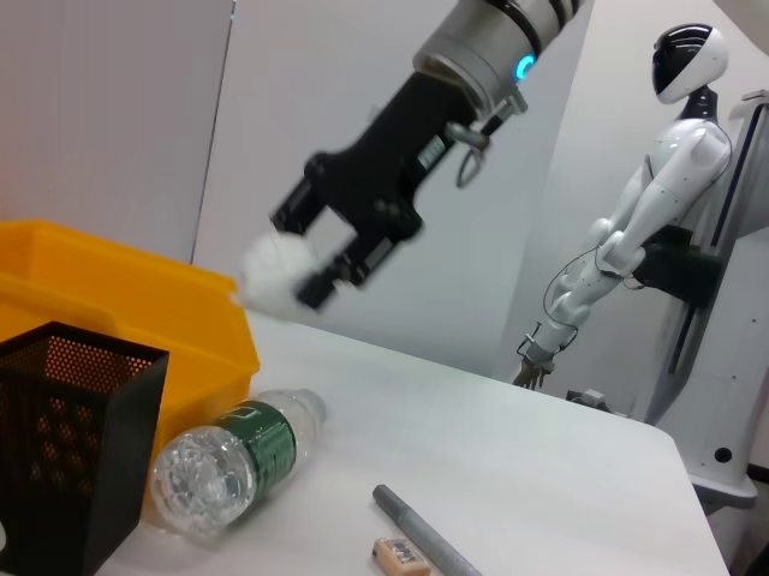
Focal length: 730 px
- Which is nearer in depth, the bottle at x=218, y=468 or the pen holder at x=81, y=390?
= pen holder
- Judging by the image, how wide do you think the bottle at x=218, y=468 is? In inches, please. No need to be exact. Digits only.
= 2
